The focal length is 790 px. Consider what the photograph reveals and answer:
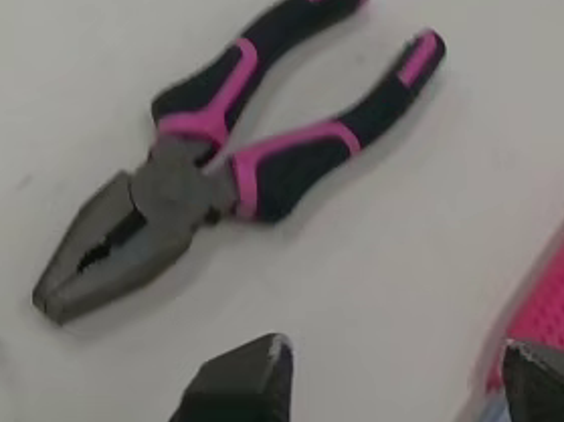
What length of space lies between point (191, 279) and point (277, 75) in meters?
0.077

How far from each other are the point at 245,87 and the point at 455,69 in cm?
8.6

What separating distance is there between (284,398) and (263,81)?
0.175 metres

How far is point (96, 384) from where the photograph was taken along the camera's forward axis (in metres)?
0.193

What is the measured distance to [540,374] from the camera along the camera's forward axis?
8.3cm

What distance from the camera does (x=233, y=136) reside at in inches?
9.35

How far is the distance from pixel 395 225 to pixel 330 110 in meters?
0.043

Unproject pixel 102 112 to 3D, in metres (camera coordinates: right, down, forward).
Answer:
(-0.051, -0.027, 0.232)

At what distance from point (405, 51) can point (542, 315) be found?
9.7cm

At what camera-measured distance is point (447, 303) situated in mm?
231

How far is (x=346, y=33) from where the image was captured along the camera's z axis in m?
0.273

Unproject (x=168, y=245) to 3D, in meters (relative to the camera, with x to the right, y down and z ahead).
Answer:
(-0.028, 0.009, 0.203)

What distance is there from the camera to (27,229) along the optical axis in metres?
0.209

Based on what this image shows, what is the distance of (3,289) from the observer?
0.199m

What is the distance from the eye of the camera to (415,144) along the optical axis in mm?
258

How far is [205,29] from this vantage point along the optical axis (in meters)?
0.258

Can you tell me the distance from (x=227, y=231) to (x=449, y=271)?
6.8 centimetres

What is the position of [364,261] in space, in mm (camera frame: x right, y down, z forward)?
(24, 15, 230)
